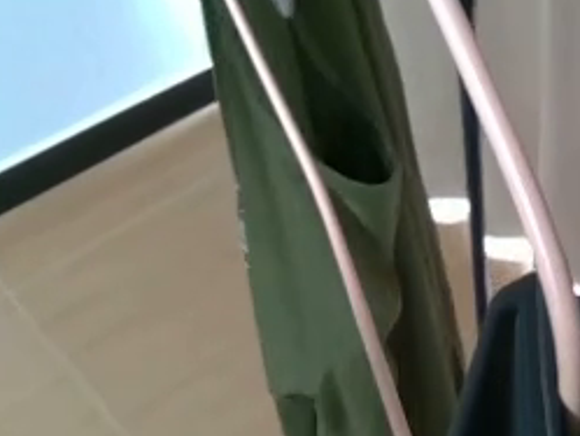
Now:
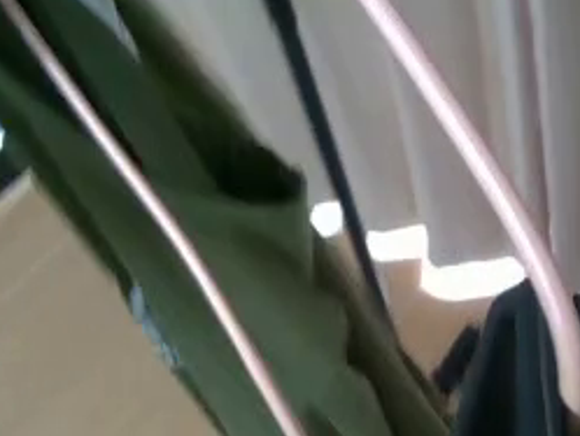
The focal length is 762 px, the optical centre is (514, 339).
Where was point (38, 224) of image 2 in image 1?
[197, 157]
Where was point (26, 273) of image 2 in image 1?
[176, 197]
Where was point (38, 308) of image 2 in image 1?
[178, 229]
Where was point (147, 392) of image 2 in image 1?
[251, 326]
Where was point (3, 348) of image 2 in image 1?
[140, 256]
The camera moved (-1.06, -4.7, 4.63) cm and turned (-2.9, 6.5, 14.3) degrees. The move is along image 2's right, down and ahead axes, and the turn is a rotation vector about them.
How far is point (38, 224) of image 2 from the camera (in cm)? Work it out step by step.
Same point in image 1: (197, 157)
Lens distortion: too large to triangulate
Estimated depth ≈ 164.1 cm
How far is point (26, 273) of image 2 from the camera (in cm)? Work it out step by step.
Same point in image 1: (176, 197)
Lens distortion: too large to triangulate
Estimated depth ≈ 157.1 cm
